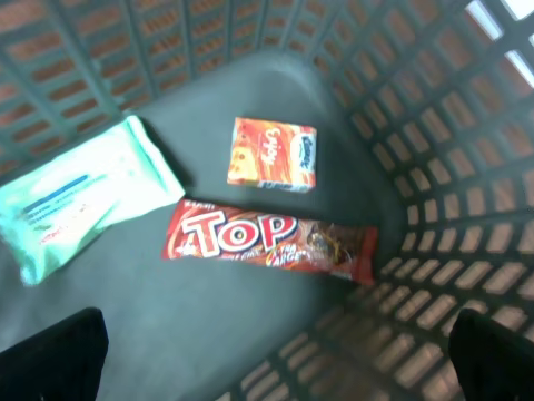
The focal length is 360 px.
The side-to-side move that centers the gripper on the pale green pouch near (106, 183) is 12.6 cm left.
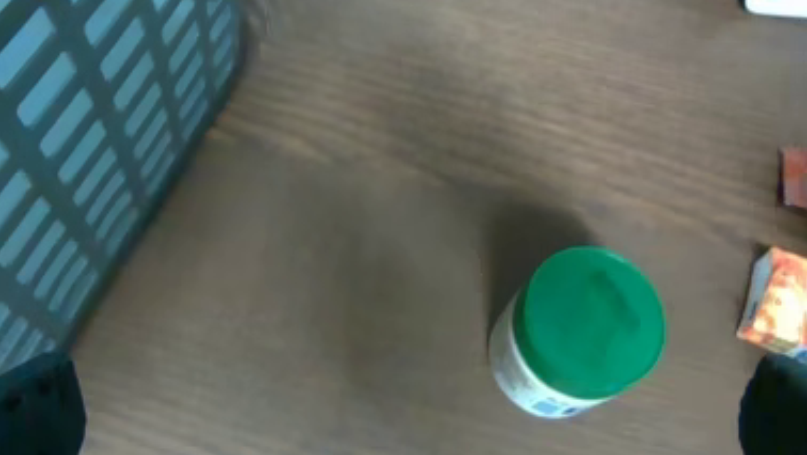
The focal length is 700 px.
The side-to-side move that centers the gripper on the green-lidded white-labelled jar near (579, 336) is 7.7 cm right.
